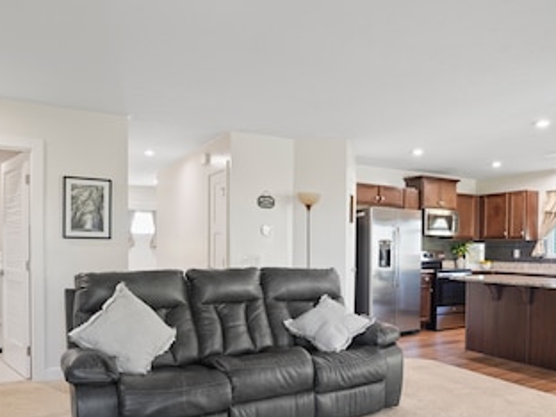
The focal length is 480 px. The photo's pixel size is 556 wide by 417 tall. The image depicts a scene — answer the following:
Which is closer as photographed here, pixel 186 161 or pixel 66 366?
pixel 66 366

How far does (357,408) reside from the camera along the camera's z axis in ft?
9.83

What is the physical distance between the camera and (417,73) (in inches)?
137

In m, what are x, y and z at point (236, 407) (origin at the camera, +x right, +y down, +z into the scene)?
(-0.23, 1.14, 2.64)

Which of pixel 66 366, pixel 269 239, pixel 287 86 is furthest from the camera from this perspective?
pixel 269 239

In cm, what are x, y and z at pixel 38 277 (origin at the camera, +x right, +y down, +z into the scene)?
(-206, 63, 431)

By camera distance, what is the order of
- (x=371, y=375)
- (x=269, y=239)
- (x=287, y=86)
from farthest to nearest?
(x=269, y=239)
(x=287, y=86)
(x=371, y=375)

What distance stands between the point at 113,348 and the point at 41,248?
2101 millimetres

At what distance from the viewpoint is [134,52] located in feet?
10.8

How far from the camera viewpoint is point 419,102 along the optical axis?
13.5 feet

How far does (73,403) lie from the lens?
239cm

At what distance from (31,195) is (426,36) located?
3456 mm

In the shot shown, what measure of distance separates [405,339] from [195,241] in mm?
3024

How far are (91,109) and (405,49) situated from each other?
9.54 ft

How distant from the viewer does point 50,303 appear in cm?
434

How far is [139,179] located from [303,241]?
16.2 feet

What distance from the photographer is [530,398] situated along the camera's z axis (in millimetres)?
3350

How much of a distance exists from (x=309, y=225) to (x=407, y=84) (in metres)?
2.28

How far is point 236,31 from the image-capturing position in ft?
9.62

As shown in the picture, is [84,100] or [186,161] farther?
[186,161]

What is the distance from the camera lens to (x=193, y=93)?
4.08 m

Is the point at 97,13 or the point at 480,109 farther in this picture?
the point at 480,109

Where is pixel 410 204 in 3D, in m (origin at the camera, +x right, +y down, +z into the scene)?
(2.01, -0.04, 7.07)
